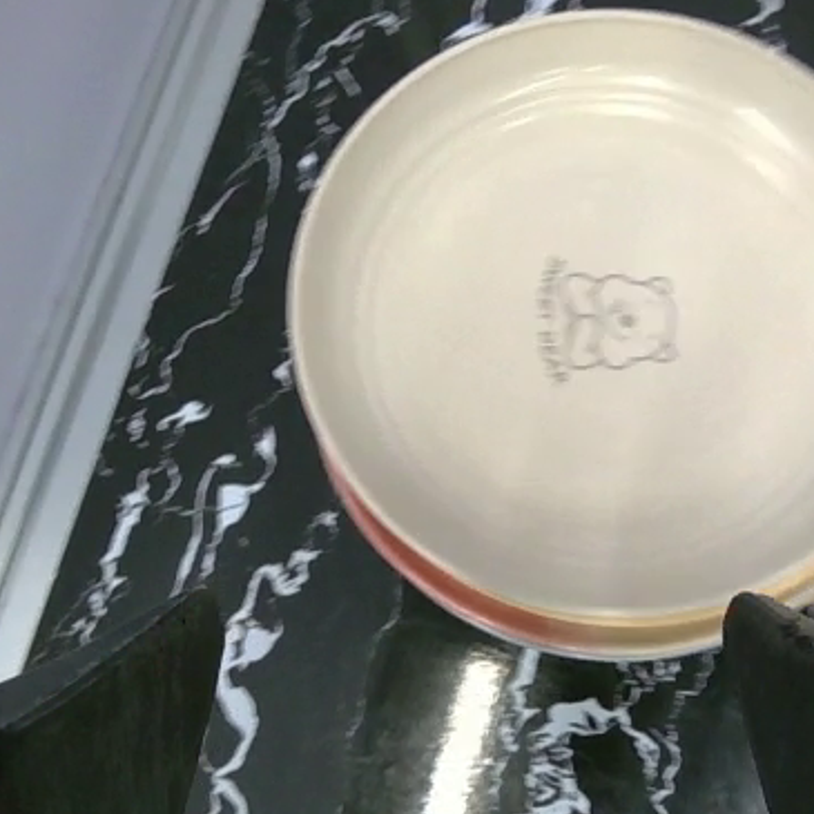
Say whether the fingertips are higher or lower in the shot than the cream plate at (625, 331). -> Lower.
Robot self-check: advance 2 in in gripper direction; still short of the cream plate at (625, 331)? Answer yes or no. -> Yes.
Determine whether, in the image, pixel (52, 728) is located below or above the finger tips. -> Below.
